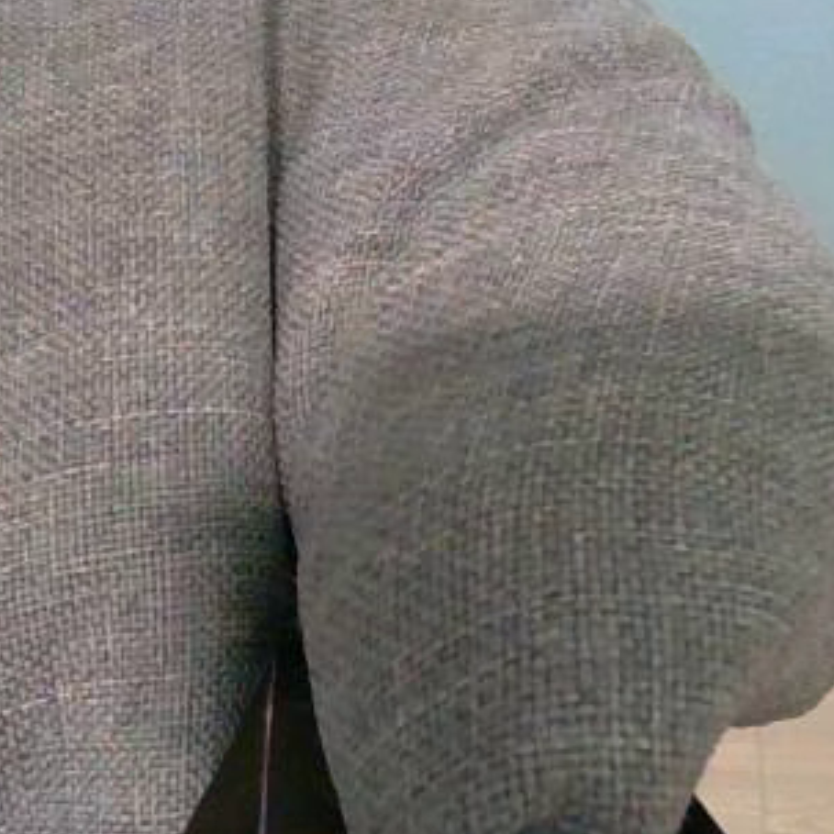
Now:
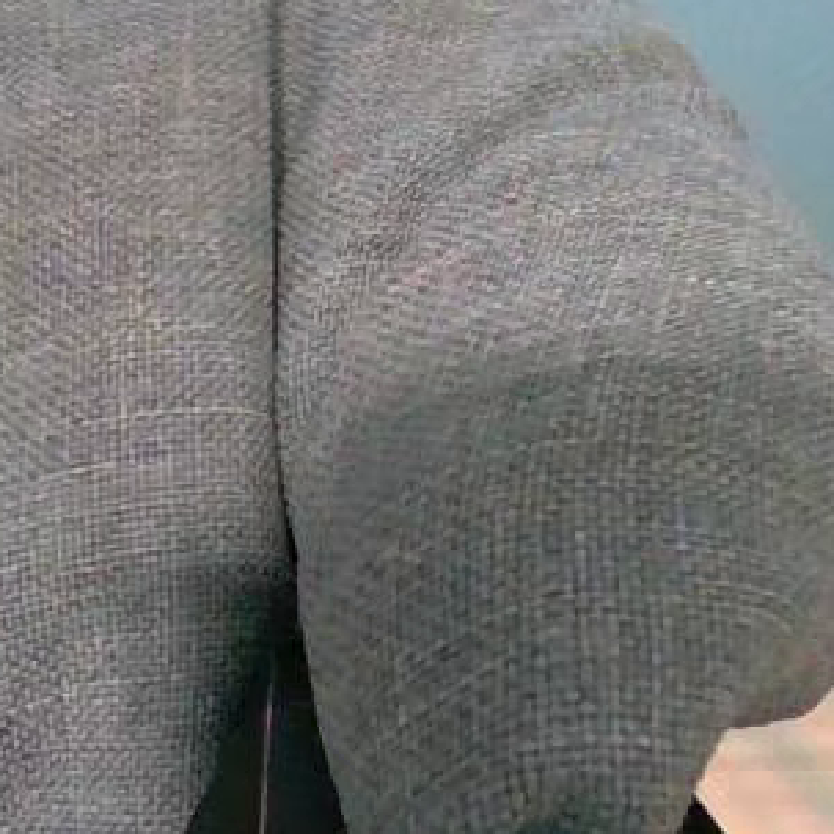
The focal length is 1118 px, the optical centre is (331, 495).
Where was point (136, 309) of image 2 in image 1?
moved
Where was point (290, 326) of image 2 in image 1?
moved
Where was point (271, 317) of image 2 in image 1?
moved
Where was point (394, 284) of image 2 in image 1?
moved
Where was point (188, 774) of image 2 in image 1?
moved
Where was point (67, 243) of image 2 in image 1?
moved
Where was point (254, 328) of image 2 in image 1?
moved
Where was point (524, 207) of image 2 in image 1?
moved
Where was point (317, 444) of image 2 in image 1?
moved
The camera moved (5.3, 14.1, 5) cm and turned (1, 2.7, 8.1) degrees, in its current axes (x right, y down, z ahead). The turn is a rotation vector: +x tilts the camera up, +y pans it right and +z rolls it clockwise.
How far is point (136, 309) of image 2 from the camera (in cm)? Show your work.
In image 1: it moved, so can't triangulate
Depth by eye ≈ 9.5 cm
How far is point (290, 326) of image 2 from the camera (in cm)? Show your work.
In image 1: it moved, so can't triangulate
Depth by eye ≈ 9.1 cm
